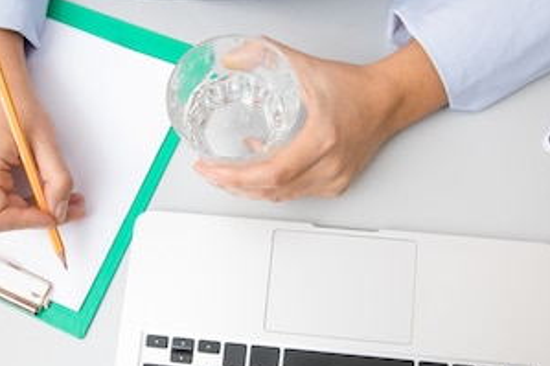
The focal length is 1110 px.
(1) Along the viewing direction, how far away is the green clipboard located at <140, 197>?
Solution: 0.823 meters
